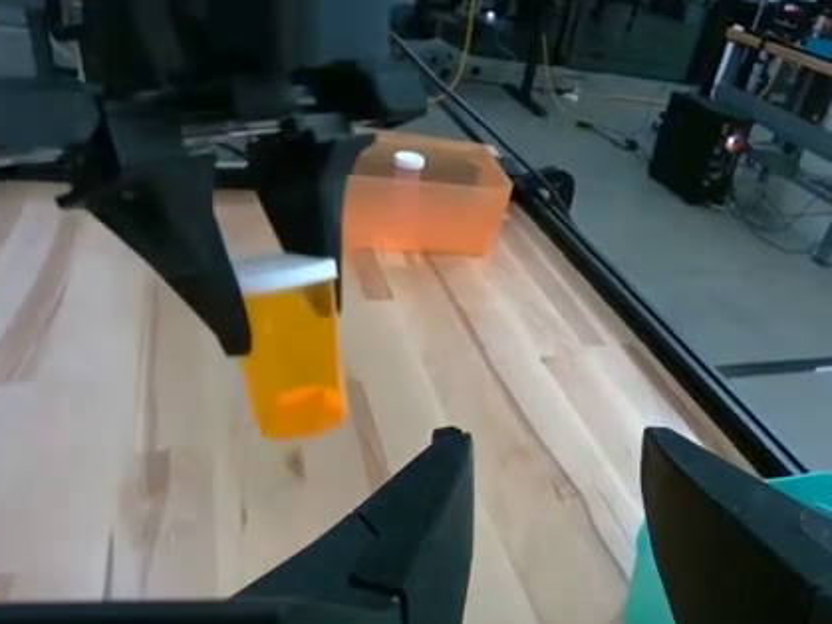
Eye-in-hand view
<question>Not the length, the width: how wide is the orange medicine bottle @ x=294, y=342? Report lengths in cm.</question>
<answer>I'd estimate 3.4 centimeters.</answer>
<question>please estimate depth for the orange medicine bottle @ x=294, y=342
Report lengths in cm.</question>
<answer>Around 25.6 centimeters.</answer>
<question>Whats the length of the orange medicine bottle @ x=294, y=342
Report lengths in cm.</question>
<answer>7.5 centimeters.</answer>
